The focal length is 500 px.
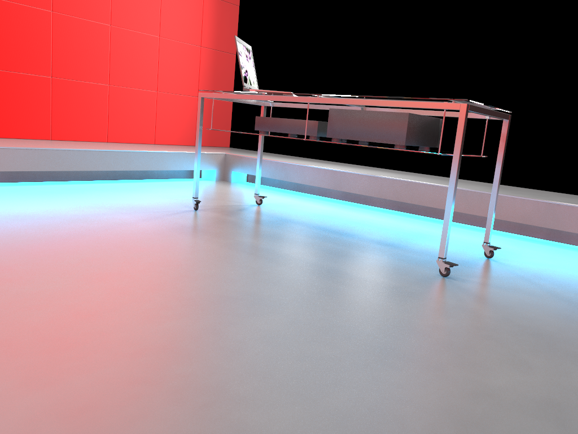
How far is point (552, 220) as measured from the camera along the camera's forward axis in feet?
9.29

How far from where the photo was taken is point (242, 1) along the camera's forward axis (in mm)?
5315

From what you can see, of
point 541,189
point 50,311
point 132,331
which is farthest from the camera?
point 541,189

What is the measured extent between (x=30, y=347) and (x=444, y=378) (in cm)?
92

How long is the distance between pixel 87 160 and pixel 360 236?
6.76 ft

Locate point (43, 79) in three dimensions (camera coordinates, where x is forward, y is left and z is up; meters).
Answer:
(3.96, 1.94, 1.08)

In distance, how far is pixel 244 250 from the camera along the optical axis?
213cm

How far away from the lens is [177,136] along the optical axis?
5043 mm

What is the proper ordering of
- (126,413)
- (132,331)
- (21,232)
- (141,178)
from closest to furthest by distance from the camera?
(126,413), (132,331), (21,232), (141,178)

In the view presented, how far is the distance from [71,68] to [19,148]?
4.07 feet

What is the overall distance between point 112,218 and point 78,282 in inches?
39.4

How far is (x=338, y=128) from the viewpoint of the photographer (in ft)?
7.99

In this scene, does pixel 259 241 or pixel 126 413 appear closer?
pixel 126 413

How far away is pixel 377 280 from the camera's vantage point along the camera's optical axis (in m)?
1.86

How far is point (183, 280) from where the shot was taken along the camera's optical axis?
5.44ft

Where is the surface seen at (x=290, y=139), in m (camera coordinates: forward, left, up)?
(5.03, -0.02, 0.78)

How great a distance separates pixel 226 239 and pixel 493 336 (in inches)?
49.0

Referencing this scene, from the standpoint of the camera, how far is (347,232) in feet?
8.88

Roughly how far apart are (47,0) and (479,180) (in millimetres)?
3621

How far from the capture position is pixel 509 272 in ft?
7.08

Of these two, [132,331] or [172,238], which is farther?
[172,238]

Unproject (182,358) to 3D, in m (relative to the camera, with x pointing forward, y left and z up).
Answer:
(1.12, 0.24, -0.31)
